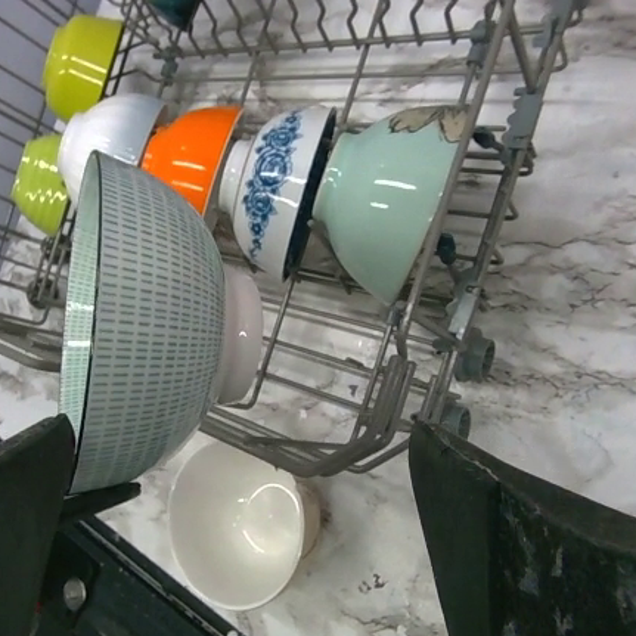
which closer to hand, the white bowl at pixel (x=244, y=523) or the pale teal bowl at pixel (x=388, y=170)	The pale teal bowl
forward gap from fingertips along the tool axis to the orange bowl at pixel (x=185, y=155)	28.5 cm
the orange bowl at pixel (x=185, y=155) left or right of hand	Left
